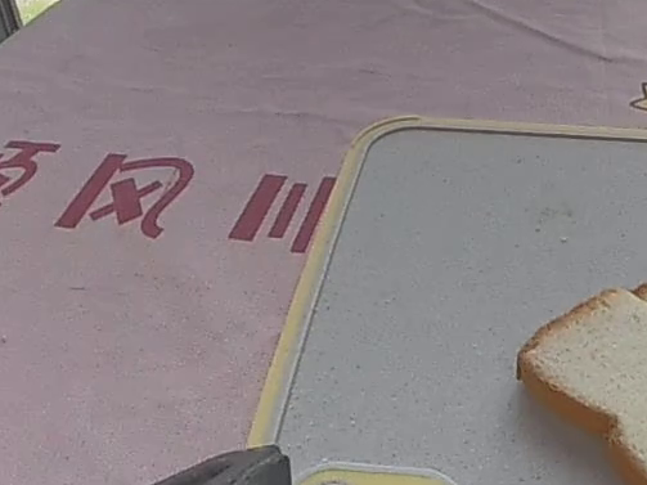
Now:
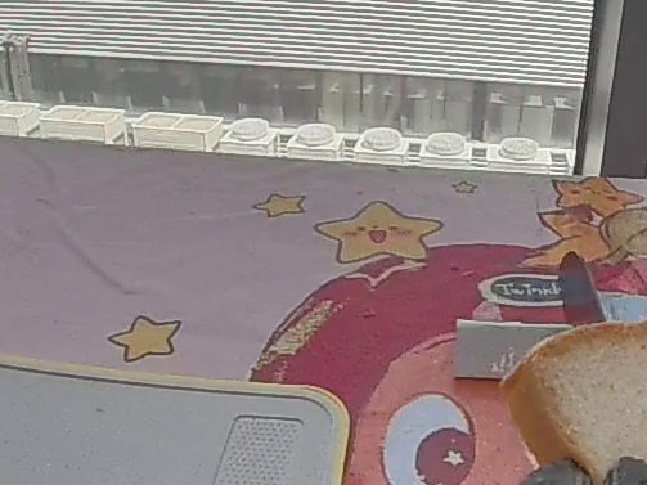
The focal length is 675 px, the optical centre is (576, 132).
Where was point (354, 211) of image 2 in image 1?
out of view
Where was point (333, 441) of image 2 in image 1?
out of view
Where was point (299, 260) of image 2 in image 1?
out of view
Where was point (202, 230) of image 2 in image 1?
[632, 5]
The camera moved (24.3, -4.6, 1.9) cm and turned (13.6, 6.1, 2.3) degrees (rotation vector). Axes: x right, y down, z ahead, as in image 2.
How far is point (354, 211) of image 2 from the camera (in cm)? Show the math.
In image 1: out of view, so can't triangulate
Depth: about 48.0 cm
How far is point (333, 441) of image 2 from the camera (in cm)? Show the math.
In image 1: out of view, so can't triangulate
Depth: about 27.4 cm
